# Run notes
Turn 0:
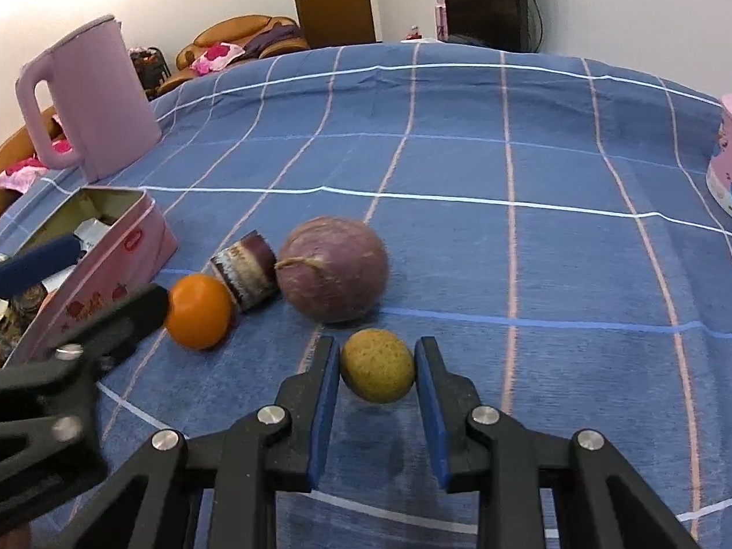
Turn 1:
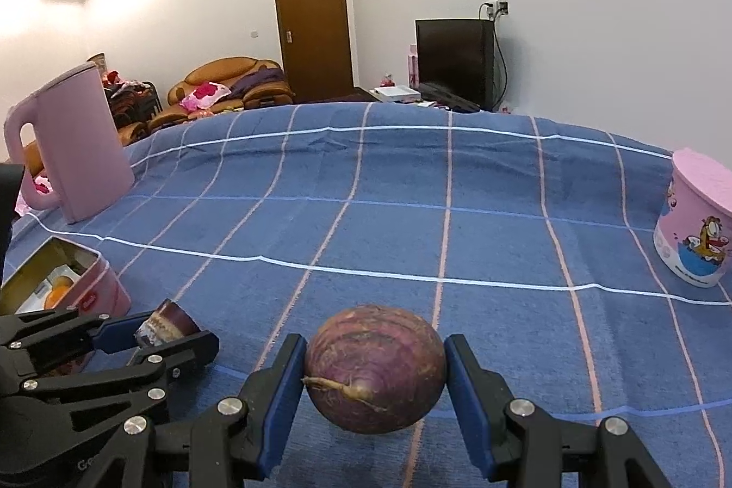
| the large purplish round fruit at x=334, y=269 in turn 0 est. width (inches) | 1.9 |
